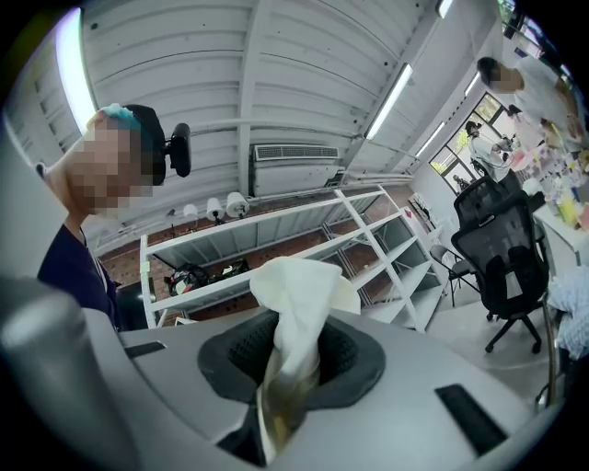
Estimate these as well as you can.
### Please determine whether the spot at pixel (213, 158) is closer to the camera than the spot at pixel (214, 296). Format: JSON
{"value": false}

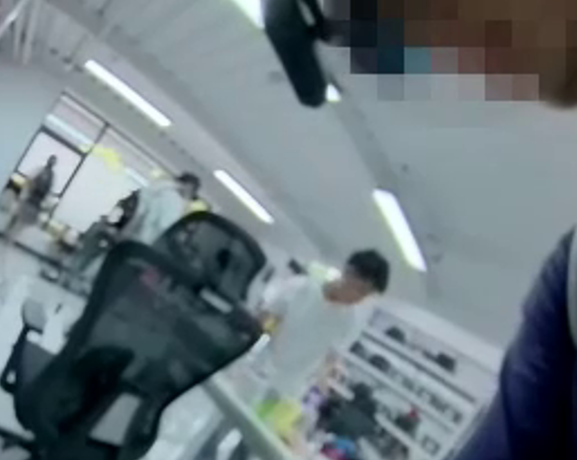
### Please determine whether the spot at pixel (16, 438) is closer to the camera than the spot at pixel (43, 97). Format: JSON
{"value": true}

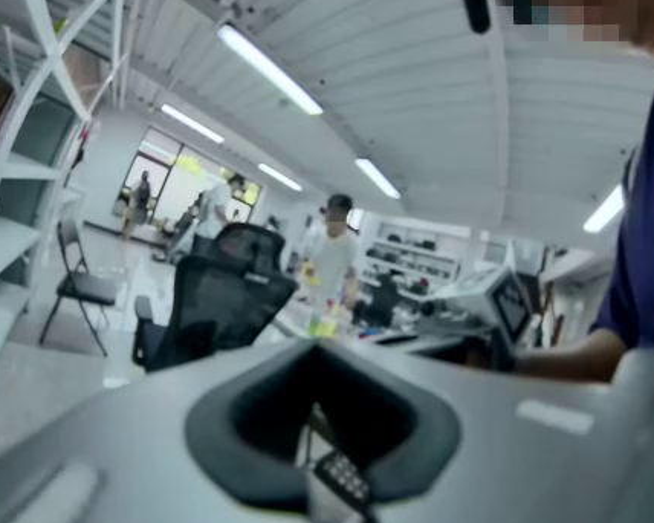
### Please determine whether the spot at pixel (136, 90) is closer to the camera than the spot at pixel (280, 66). Format: JSON
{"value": false}

